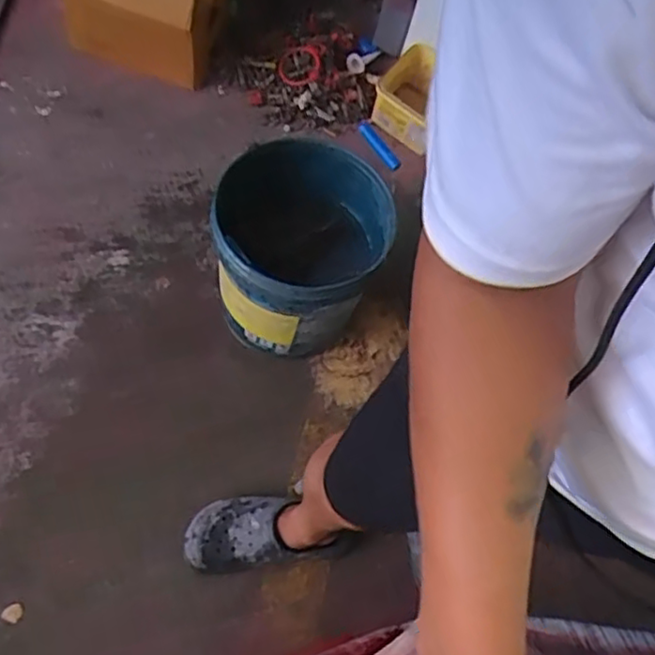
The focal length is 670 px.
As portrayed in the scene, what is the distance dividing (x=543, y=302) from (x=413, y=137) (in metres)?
1.535

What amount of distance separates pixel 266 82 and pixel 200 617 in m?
1.322

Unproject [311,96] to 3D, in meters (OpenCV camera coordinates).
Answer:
(-0.042, -0.590, 1.714)

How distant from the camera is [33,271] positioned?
1.440 metres

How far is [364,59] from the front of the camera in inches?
72.54

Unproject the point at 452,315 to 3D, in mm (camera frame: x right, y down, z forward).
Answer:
(66, -6, 356)

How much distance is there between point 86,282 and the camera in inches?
56.05

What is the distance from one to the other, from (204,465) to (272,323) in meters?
0.311

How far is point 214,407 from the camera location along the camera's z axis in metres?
1.312

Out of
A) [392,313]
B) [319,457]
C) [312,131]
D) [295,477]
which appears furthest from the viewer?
[312,131]

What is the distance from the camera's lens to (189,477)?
4.182ft

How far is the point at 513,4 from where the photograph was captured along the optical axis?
249 mm

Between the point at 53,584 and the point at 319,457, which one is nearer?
the point at 319,457

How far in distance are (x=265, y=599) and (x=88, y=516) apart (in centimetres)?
34.9

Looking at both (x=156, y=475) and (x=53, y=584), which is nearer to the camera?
(x=53, y=584)

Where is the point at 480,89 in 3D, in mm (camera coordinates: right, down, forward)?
(66, -103, 289)

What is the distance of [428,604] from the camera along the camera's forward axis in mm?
381

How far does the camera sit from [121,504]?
122.8cm

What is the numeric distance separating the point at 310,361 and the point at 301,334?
5.24 inches

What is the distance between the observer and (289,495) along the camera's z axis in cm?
122.6

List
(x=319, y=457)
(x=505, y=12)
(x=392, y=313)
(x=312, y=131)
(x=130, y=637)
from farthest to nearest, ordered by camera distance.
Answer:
(x=312, y=131) → (x=392, y=313) → (x=130, y=637) → (x=319, y=457) → (x=505, y=12)

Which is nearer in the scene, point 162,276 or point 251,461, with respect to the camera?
point 251,461

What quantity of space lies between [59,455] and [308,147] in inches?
28.54
